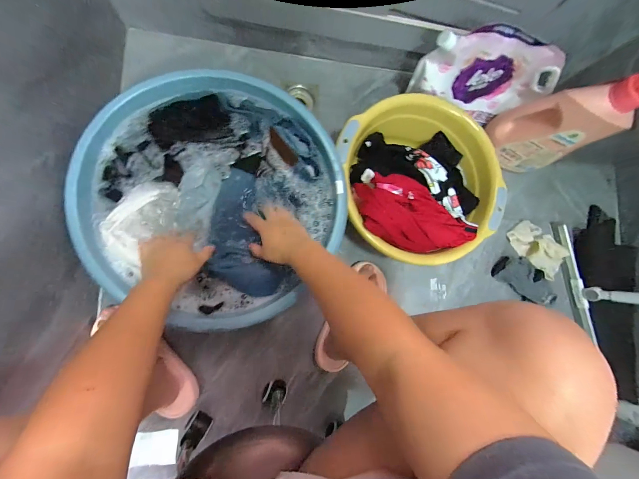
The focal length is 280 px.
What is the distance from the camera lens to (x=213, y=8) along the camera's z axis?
649 mm

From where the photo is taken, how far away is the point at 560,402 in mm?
235

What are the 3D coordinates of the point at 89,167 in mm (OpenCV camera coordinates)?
(-383, -120, 458)

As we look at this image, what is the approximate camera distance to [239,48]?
0.704 metres

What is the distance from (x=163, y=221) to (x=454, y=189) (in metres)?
0.626

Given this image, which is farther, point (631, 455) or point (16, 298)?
point (631, 455)

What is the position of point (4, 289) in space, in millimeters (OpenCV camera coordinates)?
(-438, 70, 383)

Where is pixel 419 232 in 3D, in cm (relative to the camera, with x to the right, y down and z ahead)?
(19.6, -1.4, 54.3)

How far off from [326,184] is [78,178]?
41.8 cm

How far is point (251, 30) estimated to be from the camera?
695 millimetres

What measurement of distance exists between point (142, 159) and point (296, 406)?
60.6 cm

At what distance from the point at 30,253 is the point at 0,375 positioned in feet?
0.562

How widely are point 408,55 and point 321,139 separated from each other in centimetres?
46.8

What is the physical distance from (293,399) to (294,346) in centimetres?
11.3

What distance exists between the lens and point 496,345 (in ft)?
0.874

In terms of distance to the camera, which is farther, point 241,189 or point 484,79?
point 484,79

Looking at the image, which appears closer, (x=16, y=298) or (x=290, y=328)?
(x=16, y=298)

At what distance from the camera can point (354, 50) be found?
2.470 feet

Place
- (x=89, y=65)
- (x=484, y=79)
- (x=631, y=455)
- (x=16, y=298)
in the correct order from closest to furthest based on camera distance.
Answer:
(x=16, y=298) → (x=89, y=65) → (x=484, y=79) → (x=631, y=455)

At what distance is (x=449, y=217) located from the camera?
1.872 ft

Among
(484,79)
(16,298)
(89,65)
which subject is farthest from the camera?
(484,79)

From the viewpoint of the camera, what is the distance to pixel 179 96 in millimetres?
518

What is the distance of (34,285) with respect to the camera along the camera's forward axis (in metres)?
0.427
